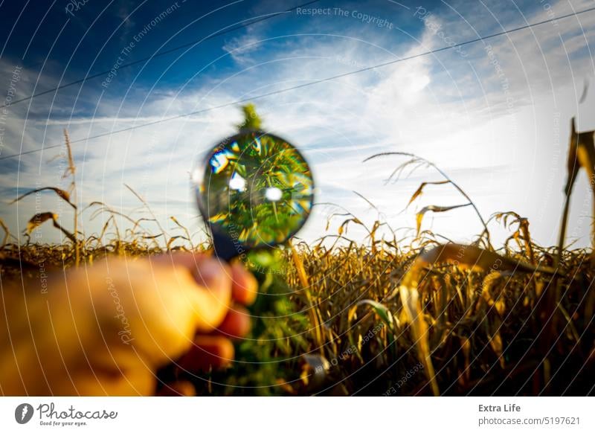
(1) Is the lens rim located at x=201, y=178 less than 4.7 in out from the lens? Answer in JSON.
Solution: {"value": false}
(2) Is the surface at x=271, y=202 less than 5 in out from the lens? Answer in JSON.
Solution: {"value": false}
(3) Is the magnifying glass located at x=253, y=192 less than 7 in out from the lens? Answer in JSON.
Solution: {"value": false}
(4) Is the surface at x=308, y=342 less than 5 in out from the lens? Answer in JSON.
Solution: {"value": false}
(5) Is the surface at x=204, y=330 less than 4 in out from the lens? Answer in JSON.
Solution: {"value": false}
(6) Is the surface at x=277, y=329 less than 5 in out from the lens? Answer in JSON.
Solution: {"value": false}
